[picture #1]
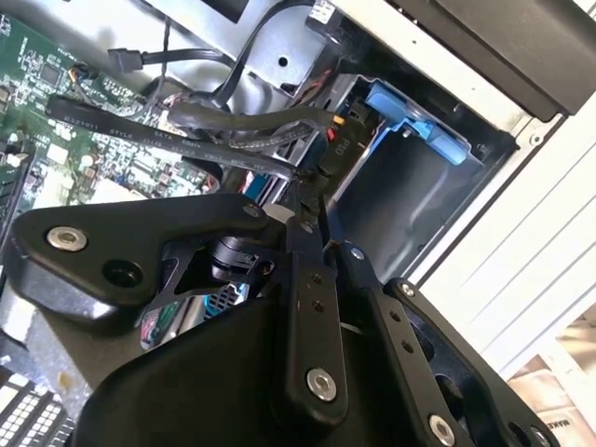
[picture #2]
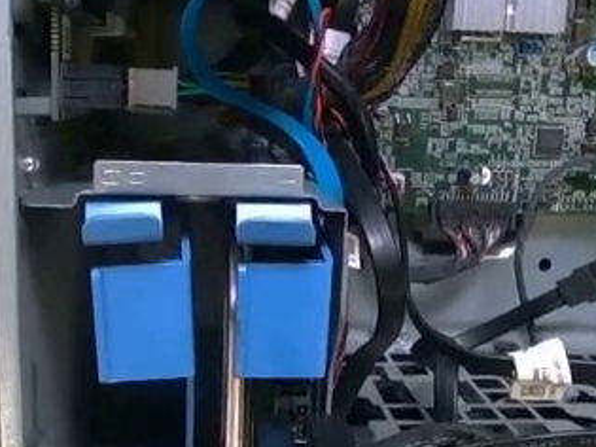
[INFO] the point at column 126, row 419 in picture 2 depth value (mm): 289
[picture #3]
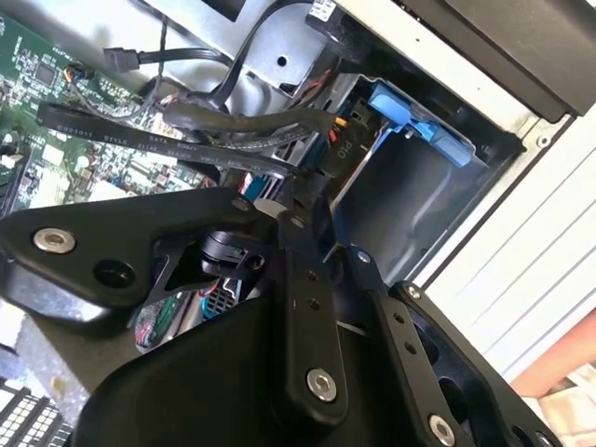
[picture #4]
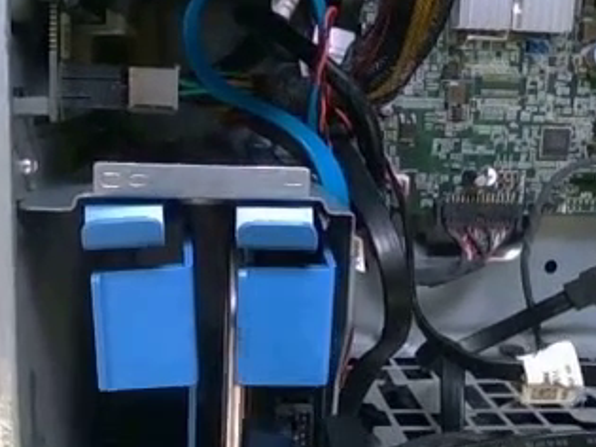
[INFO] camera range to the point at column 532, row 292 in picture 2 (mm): 328
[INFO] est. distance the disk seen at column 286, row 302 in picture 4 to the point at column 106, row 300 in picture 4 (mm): 37
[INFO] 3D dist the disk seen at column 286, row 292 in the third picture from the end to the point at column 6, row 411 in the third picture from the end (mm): 62
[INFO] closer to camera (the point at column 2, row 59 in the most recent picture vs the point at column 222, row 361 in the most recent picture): point at column 2, row 59 in the most recent picture
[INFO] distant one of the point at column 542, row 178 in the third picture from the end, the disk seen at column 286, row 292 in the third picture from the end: point at column 542, row 178 in the third picture from the end
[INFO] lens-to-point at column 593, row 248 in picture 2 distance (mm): 329
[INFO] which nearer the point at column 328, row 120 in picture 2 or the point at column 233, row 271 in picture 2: point at column 233, row 271 in picture 2
